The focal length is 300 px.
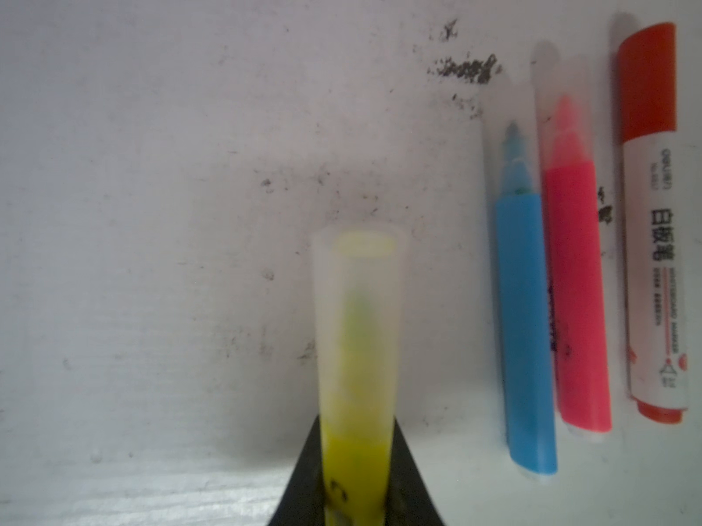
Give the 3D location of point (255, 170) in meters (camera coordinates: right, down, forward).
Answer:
(-0.031, -0.028, 0.097)

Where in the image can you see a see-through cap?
[358, 291]

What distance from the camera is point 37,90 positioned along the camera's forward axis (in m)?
0.086

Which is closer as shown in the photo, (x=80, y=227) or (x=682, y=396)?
(x=80, y=227)

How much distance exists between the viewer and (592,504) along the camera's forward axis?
124mm

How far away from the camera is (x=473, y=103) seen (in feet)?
0.361

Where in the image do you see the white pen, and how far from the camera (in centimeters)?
(653, 273), 11.3 centimeters

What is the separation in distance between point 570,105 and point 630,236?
0.182 feet

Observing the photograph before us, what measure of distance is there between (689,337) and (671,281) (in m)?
0.044

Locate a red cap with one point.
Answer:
[646, 82]

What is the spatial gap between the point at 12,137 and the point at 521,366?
0.573 ft

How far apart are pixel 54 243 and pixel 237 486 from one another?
0.295 ft

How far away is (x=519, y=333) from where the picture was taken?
0.107 m

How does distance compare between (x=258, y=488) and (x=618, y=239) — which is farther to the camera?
(x=618, y=239)

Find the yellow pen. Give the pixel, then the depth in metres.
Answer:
(353, 459), 0.065 metres

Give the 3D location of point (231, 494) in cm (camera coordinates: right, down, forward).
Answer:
(-3.9, 7.1, 9.9)

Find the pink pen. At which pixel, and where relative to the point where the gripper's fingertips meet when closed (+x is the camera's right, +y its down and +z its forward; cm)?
[576,296], offset (8.1, -3.8, 1.1)

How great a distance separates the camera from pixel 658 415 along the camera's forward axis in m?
0.115

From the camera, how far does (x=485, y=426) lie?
0.377 feet

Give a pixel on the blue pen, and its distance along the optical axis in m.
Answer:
(526,327), 0.105 m

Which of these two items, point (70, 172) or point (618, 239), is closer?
point (70, 172)

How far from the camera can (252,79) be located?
3.79 inches

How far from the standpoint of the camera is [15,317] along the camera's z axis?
0.284 ft
